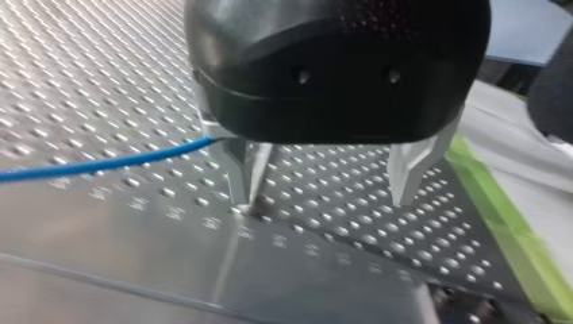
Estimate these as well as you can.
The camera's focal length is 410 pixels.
From where this photo was taken, how far away is point (x=238, y=251)? Reply in plain English. 8.7 inches, roughly.
What depth would a depth sensor at the camera report for point (x=537, y=288)? Reply in plain English. Depth: 11.3 inches.
Order point (x=172, y=64) and point (x=196, y=157) by distance to the camera: which is closest? Reply in plain English. I'd say point (x=196, y=157).
Who's closer to the camera, point (x=246, y=309) or point (x=541, y=192)? Reply in plain English. Point (x=246, y=309), I think.
I'd like the distance from the camera to point (x=87, y=119). Reply in plain English. About 10.6 inches.
Find the real distance, not the image one, between point (x=87, y=119) and point (x=196, y=157). Reply in plain English. 2.9 inches or so.
